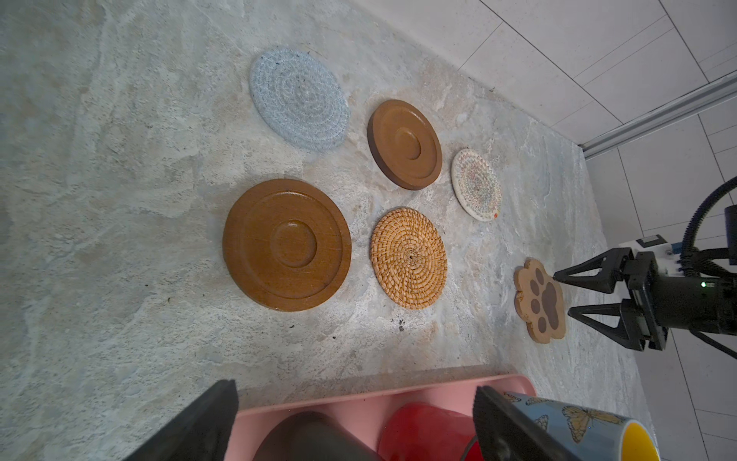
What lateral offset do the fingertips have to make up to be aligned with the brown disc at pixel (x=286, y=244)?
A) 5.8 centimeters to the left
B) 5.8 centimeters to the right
A) 5.8 centimeters to the left
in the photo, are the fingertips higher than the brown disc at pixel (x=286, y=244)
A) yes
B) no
B) no
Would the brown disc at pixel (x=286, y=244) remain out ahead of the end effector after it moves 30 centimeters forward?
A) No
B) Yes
A) No
